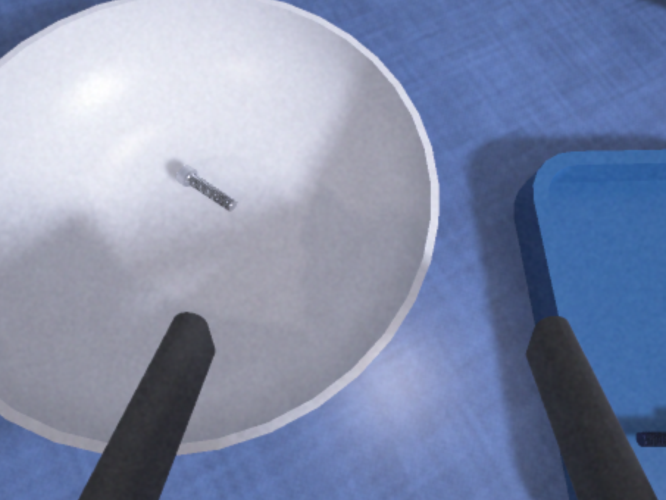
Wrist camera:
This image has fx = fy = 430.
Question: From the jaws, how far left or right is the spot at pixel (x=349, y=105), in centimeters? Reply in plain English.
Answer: The left-right offset of the spot at pixel (x=349, y=105) with respect to the end effector is 1.1 centimeters to the left.

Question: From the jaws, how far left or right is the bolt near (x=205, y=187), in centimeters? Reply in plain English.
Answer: The left-right offset of the bolt near (x=205, y=187) with respect to the end effector is 7.5 centimeters to the left.

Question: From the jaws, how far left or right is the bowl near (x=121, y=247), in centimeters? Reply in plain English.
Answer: The left-right offset of the bowl near (x=121, y=247) with respect to the end effector is 11.0 centimeters to the left.

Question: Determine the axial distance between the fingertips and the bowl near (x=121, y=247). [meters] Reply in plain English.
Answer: The gripper's remaining advance to be level with the bowl near (x=121, y=247) is 0.067 meters.

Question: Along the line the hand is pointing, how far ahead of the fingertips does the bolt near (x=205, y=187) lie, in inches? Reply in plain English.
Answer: The fingertips would draw even with the bolt near (x=205, y=187) after a forward move of 3.4 inches.

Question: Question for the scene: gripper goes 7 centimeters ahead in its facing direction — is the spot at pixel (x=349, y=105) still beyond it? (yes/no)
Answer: Yes

